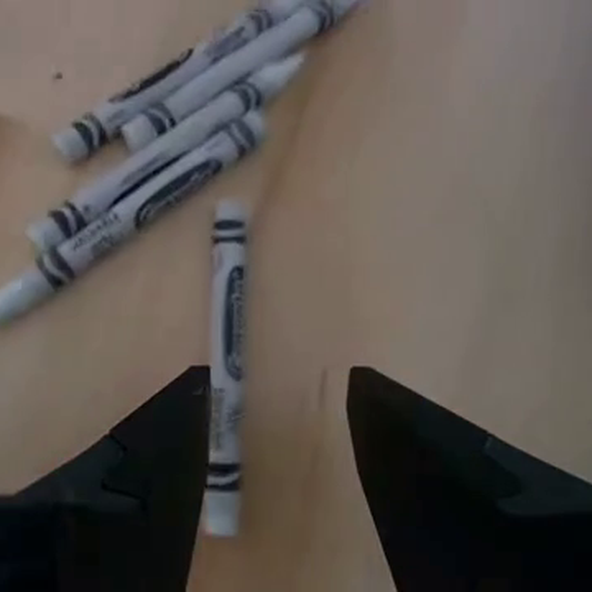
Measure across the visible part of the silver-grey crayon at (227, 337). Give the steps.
Real span ≈ 8.5 cm
Endpoints: (220, 536), (232, 203)
Span in pixels = √((232 - 220)² + (536 - 203)²) = 333 px
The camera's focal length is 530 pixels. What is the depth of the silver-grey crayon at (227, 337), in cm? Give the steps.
Distance from the camera = focal length · real span / span in pixels = 530 · 8.5 / 333 = 13.5 cm
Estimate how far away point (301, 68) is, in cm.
15.8
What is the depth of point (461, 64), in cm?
16.4
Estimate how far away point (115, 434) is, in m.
0.073
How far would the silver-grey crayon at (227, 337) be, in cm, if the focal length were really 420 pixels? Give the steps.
Distance from the camera = focal length · real span / span in pixels = 420 · 8.5 / 333 = 10.7 cm
